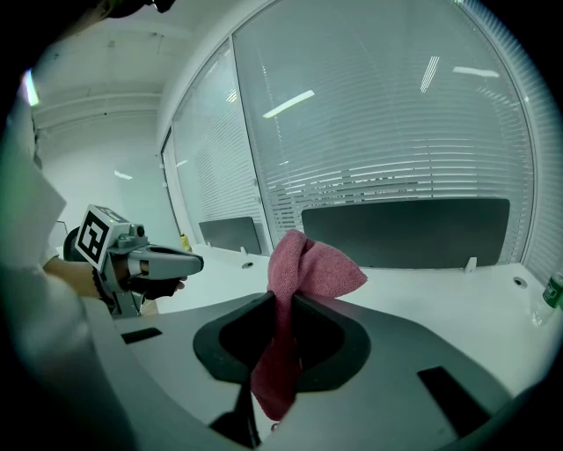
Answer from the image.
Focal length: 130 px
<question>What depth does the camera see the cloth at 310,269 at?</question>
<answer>11.0 centimeters</answer>
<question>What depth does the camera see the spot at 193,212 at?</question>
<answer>123.7 centimeters</answer>
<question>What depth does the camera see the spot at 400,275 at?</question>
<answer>35.9 centimeters</answer>
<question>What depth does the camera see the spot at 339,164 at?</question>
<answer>42.8 centimeters</answer>
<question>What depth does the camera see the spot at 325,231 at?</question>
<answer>49.1 centimeters</answer>
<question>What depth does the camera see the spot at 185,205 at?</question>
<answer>134.7 centimeters</answer>
